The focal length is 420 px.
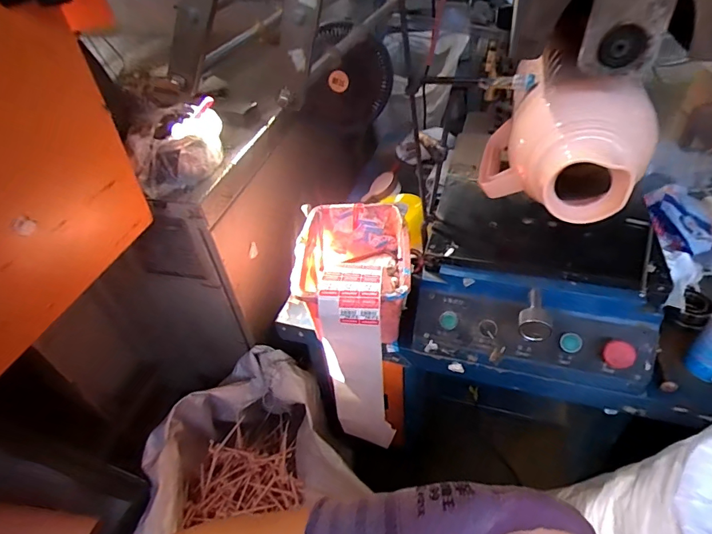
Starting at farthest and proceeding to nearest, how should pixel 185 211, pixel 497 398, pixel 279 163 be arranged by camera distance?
1. pixel 497 398
2. pixel 279 163
3. pixel 185 211

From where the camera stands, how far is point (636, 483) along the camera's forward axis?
1.788 feet

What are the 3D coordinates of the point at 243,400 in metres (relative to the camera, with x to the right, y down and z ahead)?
(-0.213, 0.253, 0.791)

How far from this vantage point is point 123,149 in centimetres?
48.3

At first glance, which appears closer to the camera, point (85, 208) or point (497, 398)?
point (85, 208)

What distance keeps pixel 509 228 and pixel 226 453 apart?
2.058ft

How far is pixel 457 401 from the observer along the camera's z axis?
3.234 ft

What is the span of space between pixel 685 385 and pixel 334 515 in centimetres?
57.3

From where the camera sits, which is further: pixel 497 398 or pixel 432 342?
pixel 497 398

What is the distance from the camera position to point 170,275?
0.653 meters

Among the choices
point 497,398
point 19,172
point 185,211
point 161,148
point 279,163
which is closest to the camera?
point 19,172

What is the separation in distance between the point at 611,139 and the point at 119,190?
51.4 cm

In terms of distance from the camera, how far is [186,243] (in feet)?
2.056

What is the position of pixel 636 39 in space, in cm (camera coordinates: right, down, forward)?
(22.7, -18.5, 33.9)

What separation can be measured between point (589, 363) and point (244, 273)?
22.31 inches

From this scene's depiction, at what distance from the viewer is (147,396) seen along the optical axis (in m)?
0.797

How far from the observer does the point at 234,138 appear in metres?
0.699

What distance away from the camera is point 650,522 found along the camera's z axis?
1.570ft

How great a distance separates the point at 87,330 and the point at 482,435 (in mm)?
855

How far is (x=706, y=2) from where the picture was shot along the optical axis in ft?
1.074

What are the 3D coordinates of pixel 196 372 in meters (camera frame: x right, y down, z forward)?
(-0.321, 0.212, 0.842)

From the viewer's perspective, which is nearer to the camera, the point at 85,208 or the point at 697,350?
the point at 85,208

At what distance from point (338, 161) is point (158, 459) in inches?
27.75
